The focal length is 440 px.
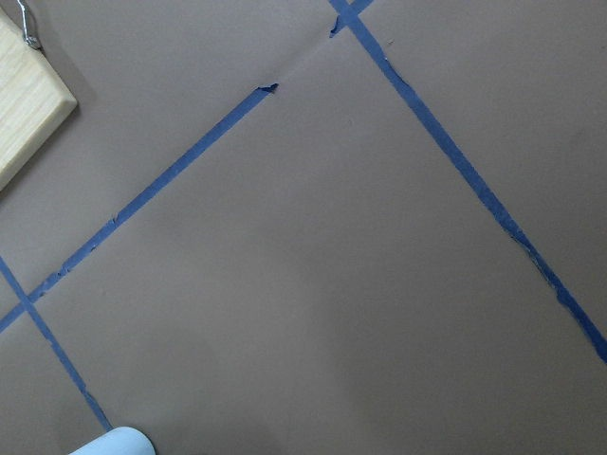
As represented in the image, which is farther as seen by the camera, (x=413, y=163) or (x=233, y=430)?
(x=233, y=430)

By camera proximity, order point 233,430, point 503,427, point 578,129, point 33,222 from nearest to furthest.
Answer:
1. point 578,129
2. point 503,427
3. point 233,430
4. point 33,222

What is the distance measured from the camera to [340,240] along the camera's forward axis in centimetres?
34.2

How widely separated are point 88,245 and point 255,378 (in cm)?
19.4

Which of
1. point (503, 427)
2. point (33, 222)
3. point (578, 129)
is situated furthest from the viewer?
point (33, 222)

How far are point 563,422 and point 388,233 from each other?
0.183 meters

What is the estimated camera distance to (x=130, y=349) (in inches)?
15.73

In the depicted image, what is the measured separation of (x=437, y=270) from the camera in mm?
326

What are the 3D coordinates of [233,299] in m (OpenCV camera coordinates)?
(-0.060, 0.062, 0.370)

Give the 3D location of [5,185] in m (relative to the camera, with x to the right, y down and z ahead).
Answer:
(-0.284, -0.039, 0.414)

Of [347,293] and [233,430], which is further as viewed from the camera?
[233,430]

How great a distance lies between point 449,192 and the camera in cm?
31.9

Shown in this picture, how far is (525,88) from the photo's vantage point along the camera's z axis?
301 millimetres

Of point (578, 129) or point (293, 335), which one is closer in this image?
point (578, 129)

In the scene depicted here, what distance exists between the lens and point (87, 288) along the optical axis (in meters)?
0.405

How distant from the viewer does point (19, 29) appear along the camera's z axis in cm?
39.1

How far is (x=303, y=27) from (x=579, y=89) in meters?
0.199

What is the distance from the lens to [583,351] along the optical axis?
0.305m

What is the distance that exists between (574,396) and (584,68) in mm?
227

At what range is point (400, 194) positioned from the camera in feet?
1.075

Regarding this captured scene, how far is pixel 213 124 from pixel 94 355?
24.4cm

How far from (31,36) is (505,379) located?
1.598 ft

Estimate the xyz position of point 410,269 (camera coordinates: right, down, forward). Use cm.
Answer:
(8.0, 3.3, 33.1)
